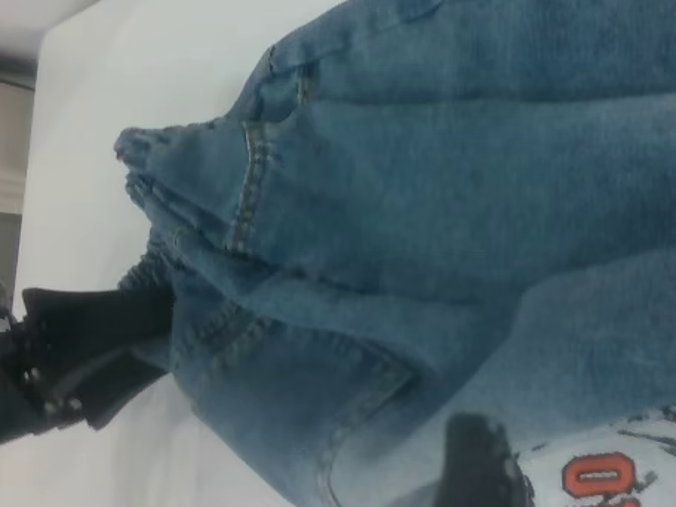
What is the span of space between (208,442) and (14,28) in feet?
1.68

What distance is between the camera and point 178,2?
1.901 ft

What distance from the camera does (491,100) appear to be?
0.30 m

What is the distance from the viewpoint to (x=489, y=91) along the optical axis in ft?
1.01

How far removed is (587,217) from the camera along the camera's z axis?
0.859ft

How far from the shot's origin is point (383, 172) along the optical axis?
33.5 cm

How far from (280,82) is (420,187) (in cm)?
13.2

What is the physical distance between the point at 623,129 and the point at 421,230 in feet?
0.28

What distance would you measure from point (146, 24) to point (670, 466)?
1.622 feet

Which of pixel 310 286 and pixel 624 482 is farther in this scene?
pixel 310 286

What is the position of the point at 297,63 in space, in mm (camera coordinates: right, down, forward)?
(-19, -87, 412)

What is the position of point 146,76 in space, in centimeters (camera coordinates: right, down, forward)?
(-13.0, -12.1, 61.9)

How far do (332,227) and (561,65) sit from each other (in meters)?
0.12

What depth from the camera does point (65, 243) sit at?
2.459 ft

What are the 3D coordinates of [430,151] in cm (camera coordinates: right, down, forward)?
(3.3, -3.6, 31.6)

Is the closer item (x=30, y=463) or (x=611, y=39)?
(x=611, y=39)

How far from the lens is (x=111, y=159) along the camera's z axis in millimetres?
667

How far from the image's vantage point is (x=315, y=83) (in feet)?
1.31

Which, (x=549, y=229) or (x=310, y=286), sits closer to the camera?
(x=549, y=229)

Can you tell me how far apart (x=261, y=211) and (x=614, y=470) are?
0.20 meters

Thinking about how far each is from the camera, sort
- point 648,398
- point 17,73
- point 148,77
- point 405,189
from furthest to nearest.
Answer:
point 17,73, point 148,77, point 405,189, point 648,398

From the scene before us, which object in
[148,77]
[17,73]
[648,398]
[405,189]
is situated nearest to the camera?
[648,398]

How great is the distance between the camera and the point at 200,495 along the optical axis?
500mm
